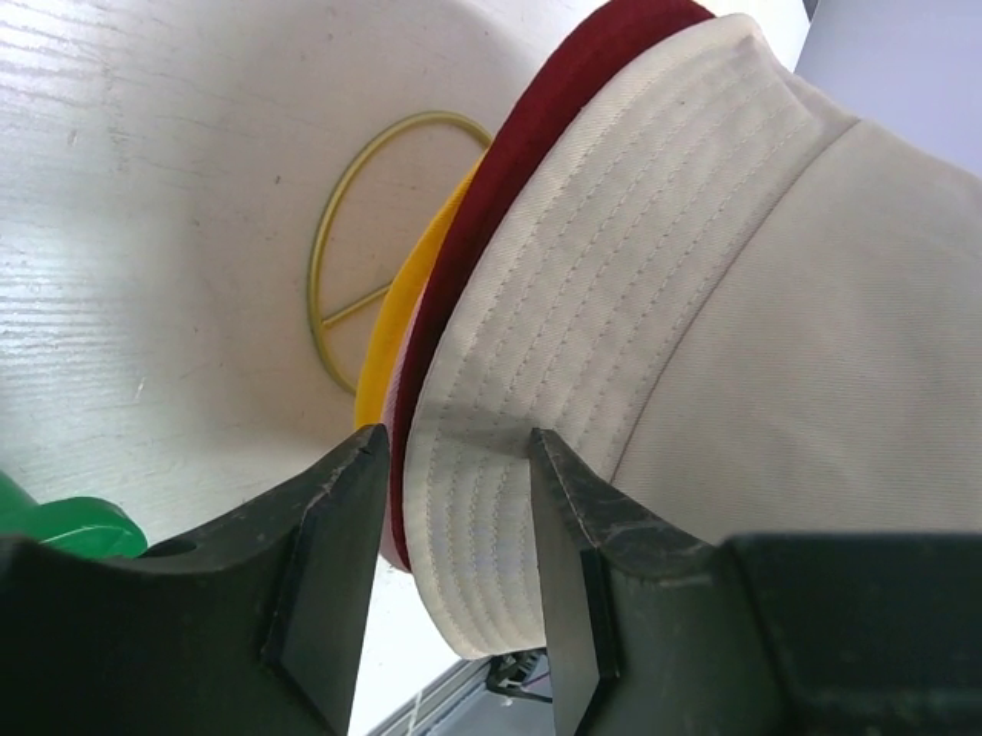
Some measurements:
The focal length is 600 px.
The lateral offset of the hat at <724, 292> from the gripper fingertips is 6.1 cm right.
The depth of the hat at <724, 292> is 13.7 cm.
